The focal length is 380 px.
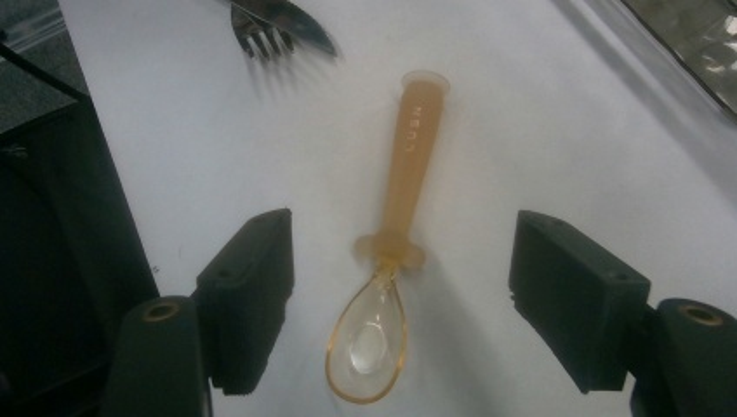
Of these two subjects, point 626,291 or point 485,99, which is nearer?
point 626,291

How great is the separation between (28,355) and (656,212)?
303 millimetres

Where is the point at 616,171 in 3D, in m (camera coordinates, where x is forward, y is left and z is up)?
(0.156, -0.103, 0.016)

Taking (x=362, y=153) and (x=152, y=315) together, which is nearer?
(x=152, y=315)

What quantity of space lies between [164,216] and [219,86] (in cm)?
6.8

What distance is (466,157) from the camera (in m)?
0.163

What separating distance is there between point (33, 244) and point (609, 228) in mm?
297

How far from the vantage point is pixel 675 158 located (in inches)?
6.13

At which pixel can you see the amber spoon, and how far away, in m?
(395, 235), 0.147 m

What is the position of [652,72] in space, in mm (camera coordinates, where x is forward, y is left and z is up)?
(168, -127, 61)

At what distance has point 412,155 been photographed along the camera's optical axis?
150mm

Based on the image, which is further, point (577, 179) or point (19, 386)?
point (19, 386)

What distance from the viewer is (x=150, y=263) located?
16.0cm

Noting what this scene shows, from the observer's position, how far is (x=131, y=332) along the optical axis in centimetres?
6.1

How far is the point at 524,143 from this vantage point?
0.534ft

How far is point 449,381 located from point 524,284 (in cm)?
6.5

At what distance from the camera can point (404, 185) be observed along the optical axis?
0.149 metres

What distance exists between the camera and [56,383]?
0.189 metres
